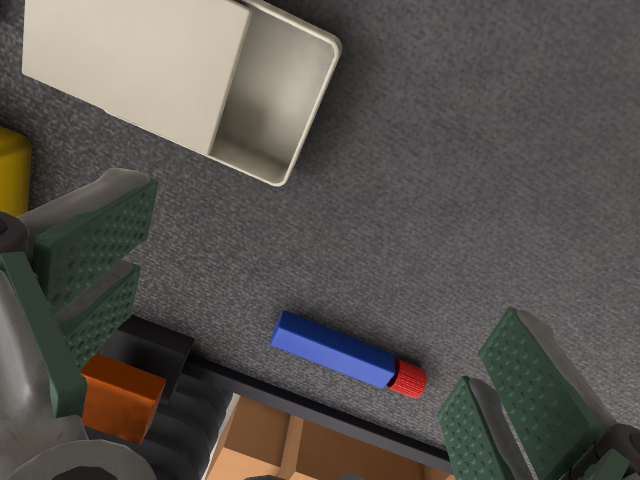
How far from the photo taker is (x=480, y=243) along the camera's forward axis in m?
0.402

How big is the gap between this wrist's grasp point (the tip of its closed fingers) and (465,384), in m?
0.057

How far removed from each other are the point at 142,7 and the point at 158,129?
0.083 m

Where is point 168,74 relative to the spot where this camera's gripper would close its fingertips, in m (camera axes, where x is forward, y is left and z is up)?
(0.165, 0.108, 0.143)

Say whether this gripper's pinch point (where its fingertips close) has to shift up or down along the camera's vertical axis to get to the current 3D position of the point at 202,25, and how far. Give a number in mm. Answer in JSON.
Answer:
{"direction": "up", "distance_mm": 170}

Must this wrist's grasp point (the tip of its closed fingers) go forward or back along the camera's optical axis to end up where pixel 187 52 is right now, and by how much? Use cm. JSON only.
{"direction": "forward", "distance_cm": 15.7}

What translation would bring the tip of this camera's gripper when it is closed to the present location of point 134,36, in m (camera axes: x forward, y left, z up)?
(0.155, 0.128, 0.166)

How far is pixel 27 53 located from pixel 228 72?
0.495 feet

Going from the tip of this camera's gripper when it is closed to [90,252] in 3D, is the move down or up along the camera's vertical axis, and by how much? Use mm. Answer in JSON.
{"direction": "up", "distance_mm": 20}

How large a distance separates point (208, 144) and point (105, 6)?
112 mm

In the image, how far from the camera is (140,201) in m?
0.111

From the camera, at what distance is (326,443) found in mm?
1538

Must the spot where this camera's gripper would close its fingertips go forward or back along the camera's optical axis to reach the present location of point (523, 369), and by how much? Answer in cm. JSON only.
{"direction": "back", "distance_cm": 2.2}

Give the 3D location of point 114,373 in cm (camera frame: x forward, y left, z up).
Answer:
(43.2, 21.6, -14.0)

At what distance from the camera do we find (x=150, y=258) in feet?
1.483

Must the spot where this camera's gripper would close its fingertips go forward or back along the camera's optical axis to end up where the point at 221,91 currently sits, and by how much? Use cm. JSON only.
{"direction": "forward", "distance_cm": 16.7}

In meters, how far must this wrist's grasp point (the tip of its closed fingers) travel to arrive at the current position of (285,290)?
0.324

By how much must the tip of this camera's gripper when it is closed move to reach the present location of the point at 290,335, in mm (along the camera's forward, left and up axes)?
(307, 29, -80)

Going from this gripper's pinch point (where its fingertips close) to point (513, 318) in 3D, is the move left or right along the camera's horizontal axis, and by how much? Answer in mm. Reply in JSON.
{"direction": "right", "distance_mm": 61}

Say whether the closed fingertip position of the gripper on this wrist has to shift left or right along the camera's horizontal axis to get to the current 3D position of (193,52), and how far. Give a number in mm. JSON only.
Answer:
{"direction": "left", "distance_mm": 87}
